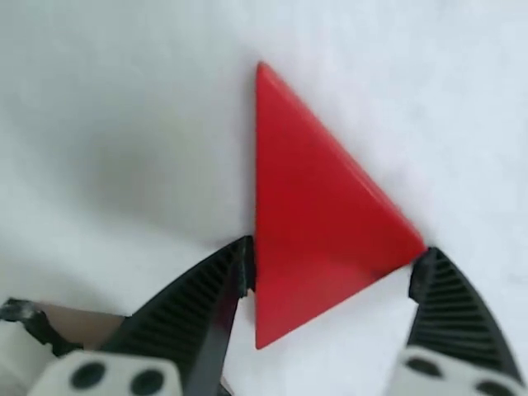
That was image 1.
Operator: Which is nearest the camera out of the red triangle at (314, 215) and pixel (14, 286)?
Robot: red triangle at (314, 215)
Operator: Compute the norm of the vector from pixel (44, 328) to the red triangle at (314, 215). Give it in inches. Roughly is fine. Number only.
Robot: 5
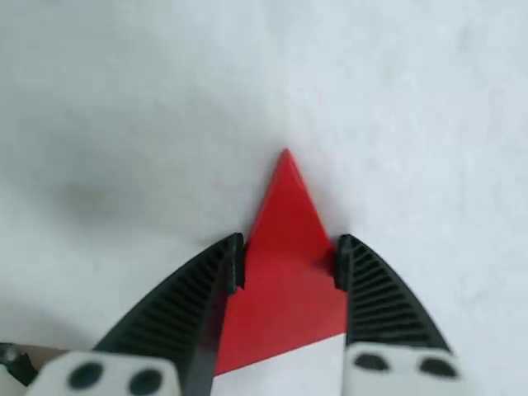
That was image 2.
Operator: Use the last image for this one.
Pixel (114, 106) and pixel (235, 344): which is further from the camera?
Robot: pixel (235, 344)
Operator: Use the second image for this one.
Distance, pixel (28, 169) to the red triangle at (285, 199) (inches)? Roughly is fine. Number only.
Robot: 3
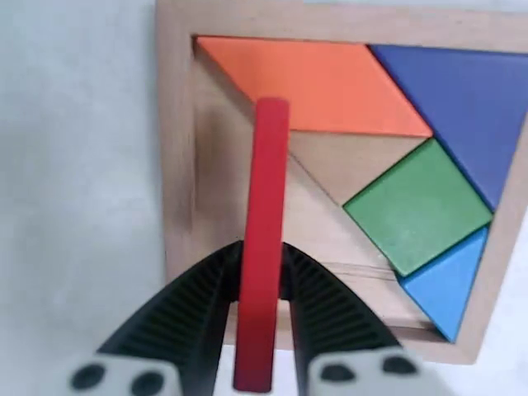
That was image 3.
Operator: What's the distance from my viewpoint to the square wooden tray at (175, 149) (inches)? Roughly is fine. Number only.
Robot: 5
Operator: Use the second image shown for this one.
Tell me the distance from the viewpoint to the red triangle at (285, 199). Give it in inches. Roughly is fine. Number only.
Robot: 5
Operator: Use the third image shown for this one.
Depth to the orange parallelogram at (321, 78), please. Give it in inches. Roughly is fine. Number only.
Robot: 4
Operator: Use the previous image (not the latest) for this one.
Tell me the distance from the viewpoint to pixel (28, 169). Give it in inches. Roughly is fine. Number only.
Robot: 5
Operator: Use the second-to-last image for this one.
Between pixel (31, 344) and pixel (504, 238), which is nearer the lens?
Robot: pixel (504, 238)
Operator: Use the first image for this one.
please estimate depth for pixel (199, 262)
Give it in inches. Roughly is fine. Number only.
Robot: 4
